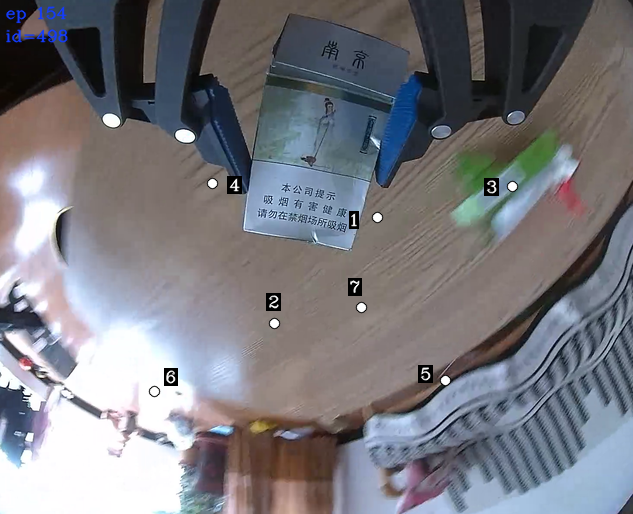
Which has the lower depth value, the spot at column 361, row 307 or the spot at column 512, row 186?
That's the spot at column 512, row 186.
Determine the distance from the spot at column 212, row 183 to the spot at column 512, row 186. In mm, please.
Somewhere around 241 mm.
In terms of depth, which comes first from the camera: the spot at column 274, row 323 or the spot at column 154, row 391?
Should be the spot at column 274, row 323.
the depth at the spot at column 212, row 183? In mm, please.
I'd estimate 185 mm.
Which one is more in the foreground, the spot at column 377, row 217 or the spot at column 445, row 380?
The spot at column 377, row 217 is closest.
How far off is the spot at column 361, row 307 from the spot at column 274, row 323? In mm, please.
That's roughly 95 mm.
